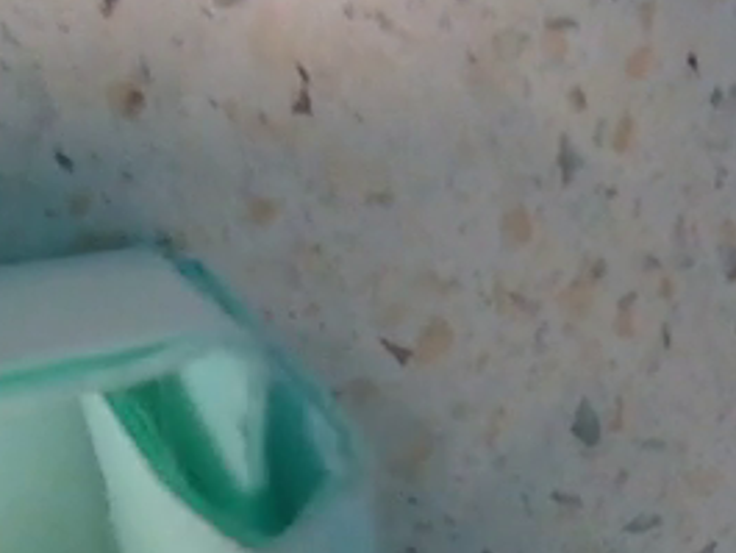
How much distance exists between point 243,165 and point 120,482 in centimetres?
2.5

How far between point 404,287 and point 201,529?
3.0cm

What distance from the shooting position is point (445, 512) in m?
0.09

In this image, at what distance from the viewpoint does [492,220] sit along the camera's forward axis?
3.53 inches

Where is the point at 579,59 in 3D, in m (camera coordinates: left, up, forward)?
(-0.017, 0.017, 0.089)

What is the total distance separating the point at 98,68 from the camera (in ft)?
0.26

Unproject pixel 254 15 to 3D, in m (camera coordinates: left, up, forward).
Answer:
(0.008, 0.018, 0.080)

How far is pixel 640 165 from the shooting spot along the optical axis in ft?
0.30

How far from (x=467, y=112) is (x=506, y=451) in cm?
2.9

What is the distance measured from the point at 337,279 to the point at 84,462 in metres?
0.02

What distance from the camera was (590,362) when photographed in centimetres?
9.5

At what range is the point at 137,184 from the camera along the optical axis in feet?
0.26

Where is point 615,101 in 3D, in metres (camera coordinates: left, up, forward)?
(-0.020, 0.014, 0.091)

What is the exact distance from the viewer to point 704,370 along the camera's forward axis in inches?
3.92

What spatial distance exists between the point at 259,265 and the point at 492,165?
0.02 meters

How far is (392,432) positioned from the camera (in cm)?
9.0

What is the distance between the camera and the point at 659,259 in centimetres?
9.6
